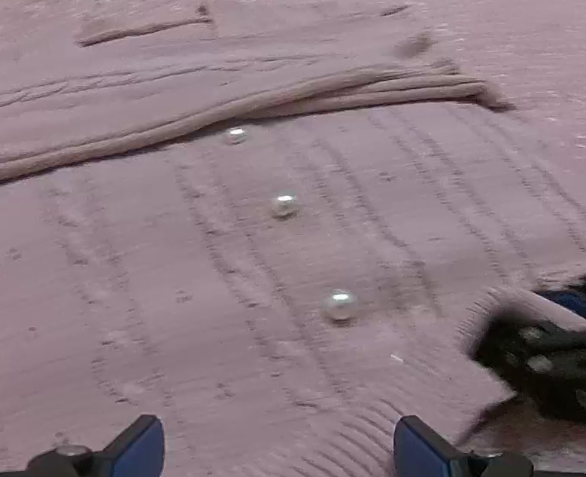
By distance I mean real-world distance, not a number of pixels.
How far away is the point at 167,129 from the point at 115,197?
60 mm

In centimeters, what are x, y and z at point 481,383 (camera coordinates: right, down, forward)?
(6.7, 5.0, 18.9)

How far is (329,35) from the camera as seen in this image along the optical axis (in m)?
0.45

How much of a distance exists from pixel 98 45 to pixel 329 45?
180mm

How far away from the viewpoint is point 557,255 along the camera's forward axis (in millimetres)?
281

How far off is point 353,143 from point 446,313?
0.13m

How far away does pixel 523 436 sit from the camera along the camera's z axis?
190mm

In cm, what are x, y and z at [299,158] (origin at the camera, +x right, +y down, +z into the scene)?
(0.3, -4.4, 31.0)

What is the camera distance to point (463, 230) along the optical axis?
28.6cm

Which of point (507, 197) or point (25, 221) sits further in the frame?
point (507, 197)

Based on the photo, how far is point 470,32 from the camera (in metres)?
0.52

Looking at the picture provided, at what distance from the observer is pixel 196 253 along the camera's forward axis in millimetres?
252

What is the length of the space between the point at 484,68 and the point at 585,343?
0.35m

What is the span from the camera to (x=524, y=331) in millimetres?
187

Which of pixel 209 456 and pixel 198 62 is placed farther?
pixel 198 62

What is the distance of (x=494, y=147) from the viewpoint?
346mm

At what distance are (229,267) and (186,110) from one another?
128mm

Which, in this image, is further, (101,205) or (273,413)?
(101,205)

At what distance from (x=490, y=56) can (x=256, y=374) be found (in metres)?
0.40

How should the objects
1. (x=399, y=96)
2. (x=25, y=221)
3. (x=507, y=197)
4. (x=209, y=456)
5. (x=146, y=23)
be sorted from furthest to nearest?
(x=146, y=23)
(x=399, y=96)
(x=507, y=197)
(x=25, y=221)
(x=209, y=456)

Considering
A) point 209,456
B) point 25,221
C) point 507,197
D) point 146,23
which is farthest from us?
point 146,23

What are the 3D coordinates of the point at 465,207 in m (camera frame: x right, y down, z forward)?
(0.094, -0.018, 0.300)

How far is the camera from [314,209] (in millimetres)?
281
